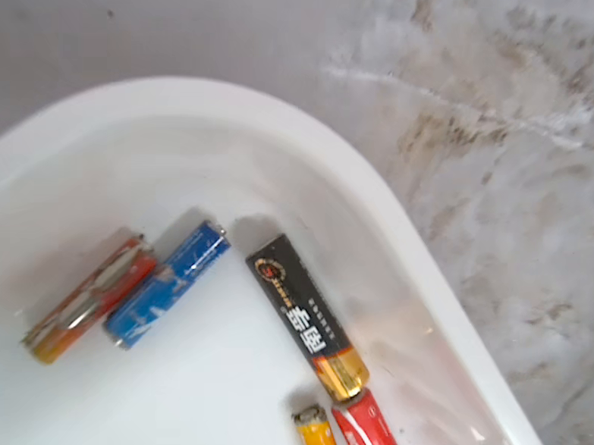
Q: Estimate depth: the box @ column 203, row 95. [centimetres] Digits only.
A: 9.3
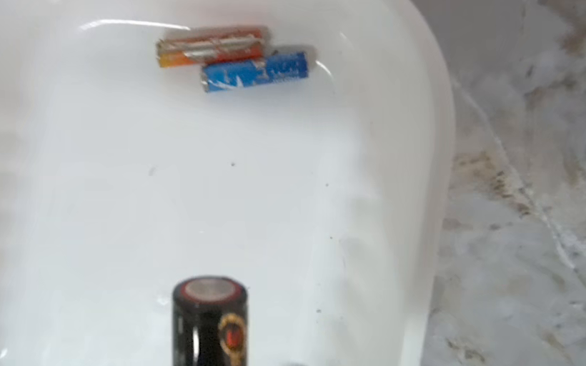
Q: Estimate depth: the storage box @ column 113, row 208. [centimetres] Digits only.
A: 19.6
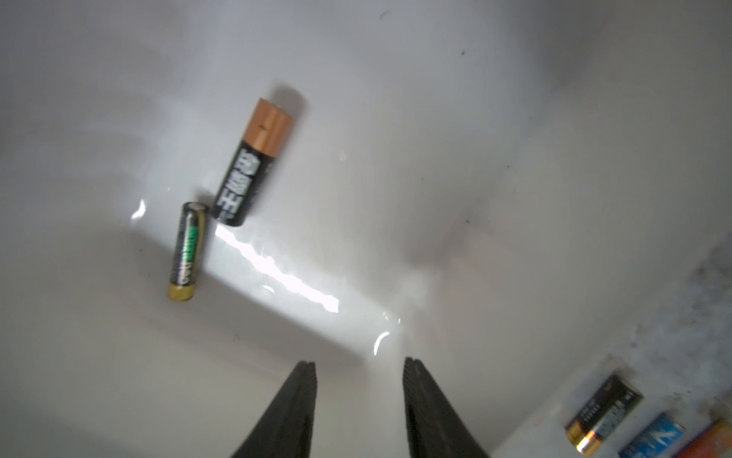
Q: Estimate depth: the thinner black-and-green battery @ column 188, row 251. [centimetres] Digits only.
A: 11.8
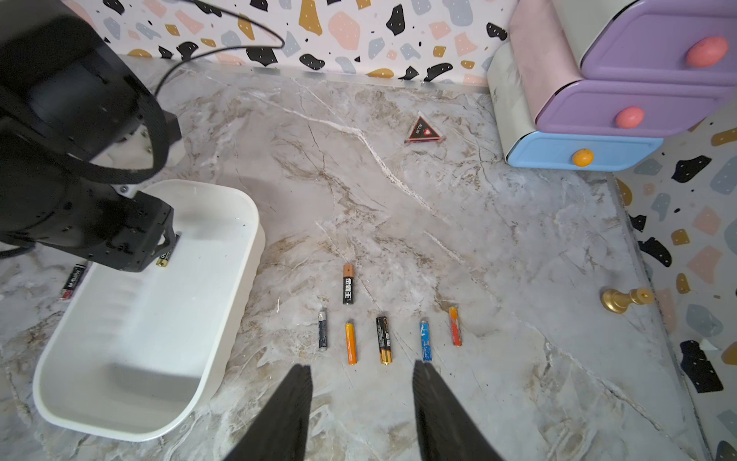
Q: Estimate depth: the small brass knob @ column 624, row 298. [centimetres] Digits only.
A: 32.1
